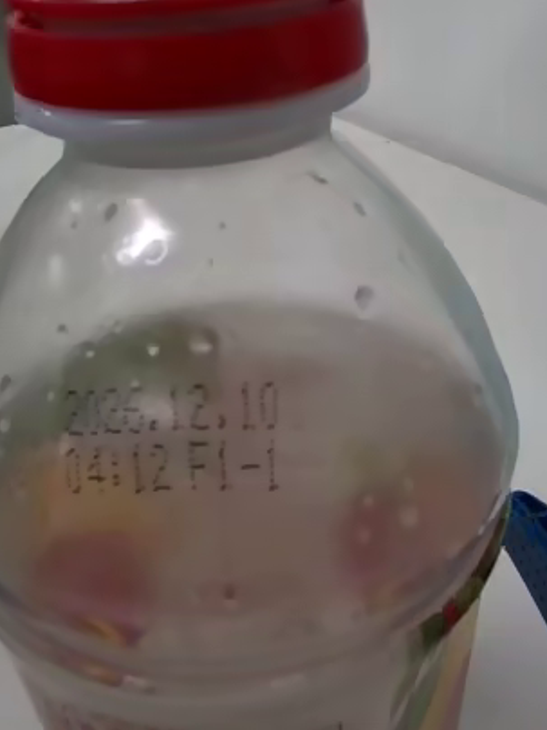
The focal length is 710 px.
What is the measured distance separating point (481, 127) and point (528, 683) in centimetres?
41.0

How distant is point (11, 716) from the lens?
0.21m

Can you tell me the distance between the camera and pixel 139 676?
9.0cm

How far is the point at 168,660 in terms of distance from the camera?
91 millimetres

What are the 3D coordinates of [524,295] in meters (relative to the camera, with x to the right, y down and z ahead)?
(0.131, -0.037, 0.377)

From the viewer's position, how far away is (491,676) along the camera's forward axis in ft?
0.70

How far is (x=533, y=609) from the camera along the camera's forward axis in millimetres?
229

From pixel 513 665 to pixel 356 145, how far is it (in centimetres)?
44.8

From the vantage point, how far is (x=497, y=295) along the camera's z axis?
37.8 centimetres

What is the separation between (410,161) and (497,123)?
6.9 cm

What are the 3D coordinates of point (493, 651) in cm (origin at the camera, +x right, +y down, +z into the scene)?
(6.5, 8.5, 21.8)

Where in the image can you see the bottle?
[235, 459]

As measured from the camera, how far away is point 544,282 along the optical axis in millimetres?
386

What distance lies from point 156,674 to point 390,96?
572 mm

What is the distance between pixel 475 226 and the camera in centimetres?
44.5
